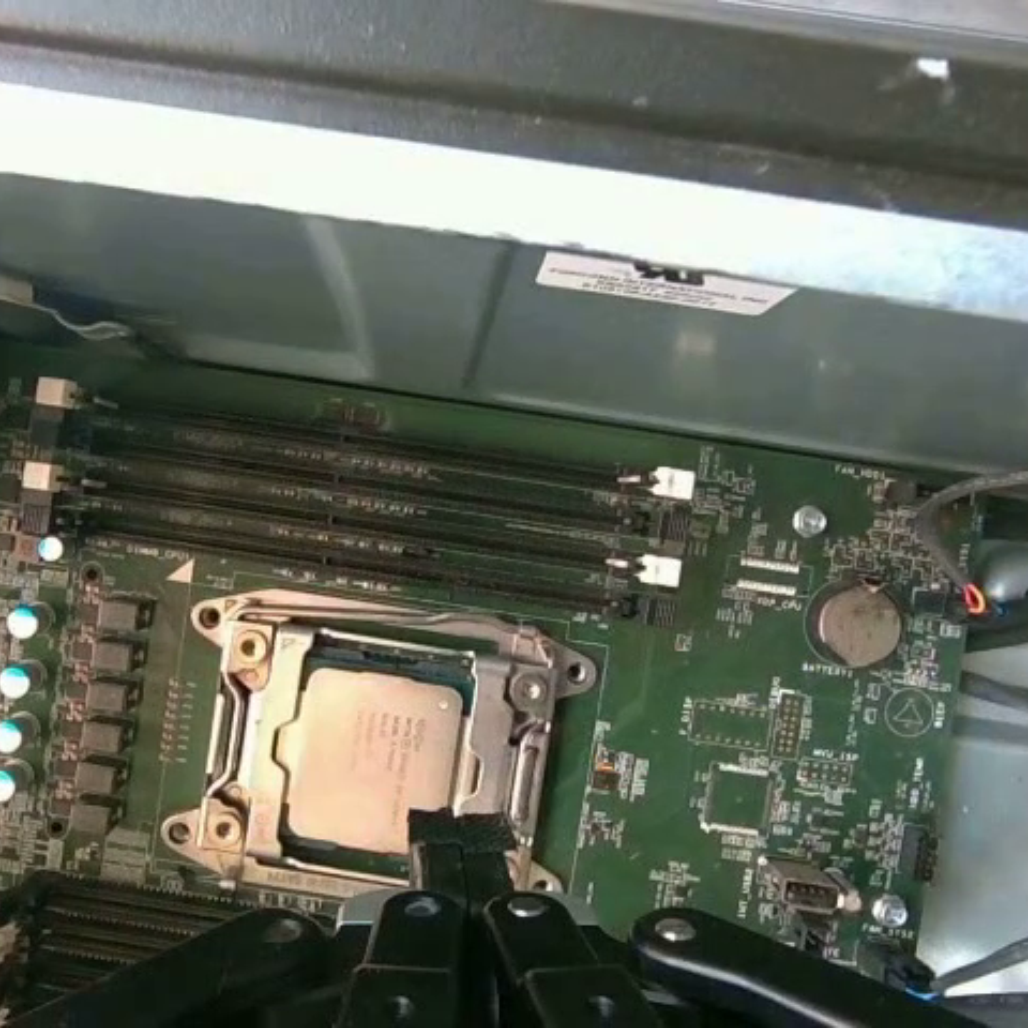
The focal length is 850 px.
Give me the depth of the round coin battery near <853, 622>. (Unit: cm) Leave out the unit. 21.0
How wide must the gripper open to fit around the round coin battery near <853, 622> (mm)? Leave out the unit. 23
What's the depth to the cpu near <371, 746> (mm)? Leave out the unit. 211
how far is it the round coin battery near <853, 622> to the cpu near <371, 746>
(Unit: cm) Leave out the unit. 12.4
